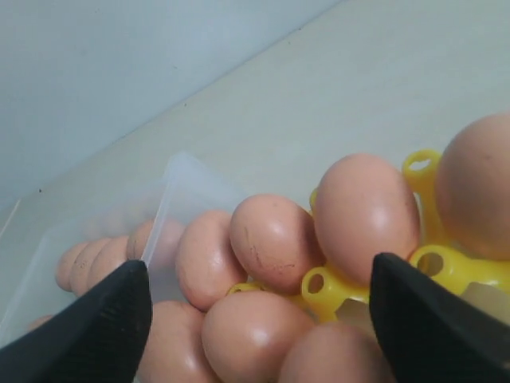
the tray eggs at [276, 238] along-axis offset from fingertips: 56 millimeters
